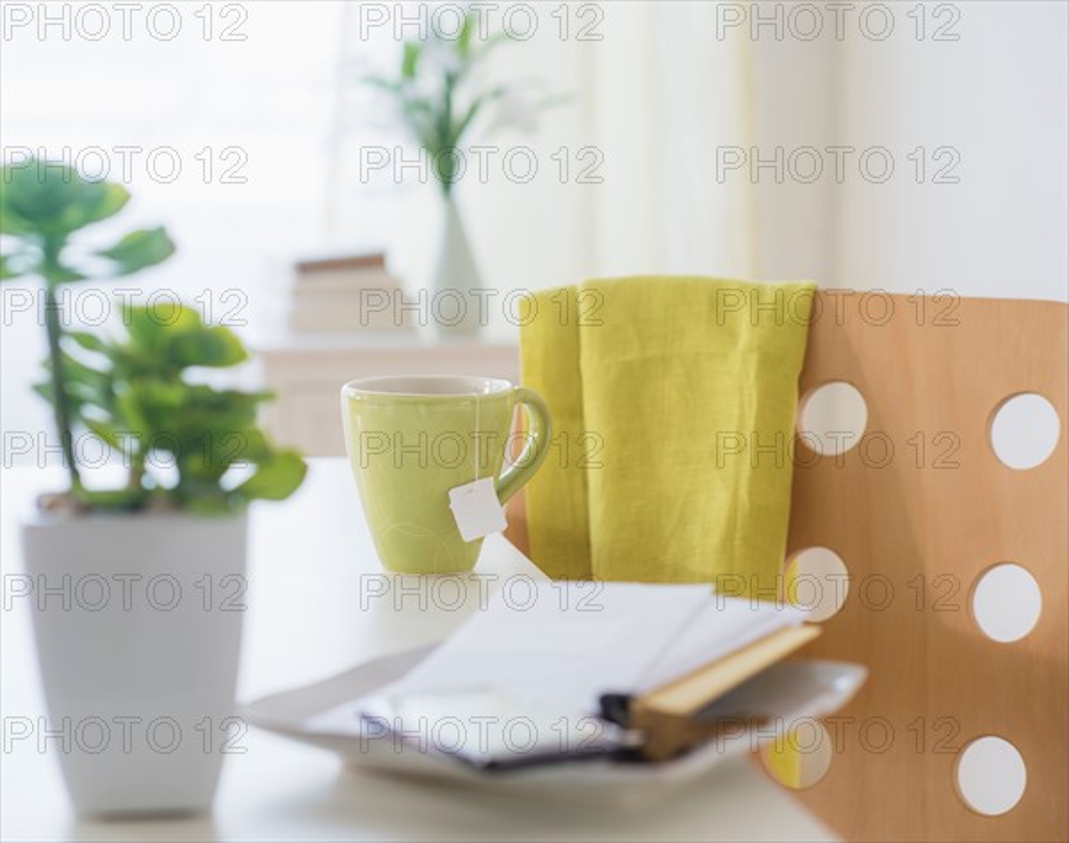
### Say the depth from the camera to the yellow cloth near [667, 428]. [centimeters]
162.7 centimeters

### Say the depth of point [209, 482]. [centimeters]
96.8 centimeters

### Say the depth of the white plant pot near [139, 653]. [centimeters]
96.8 centimeters

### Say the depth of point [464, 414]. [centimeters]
134.8 centimeters

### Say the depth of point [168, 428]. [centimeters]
95.4 centimeters

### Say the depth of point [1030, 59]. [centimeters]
226.6 centimeters

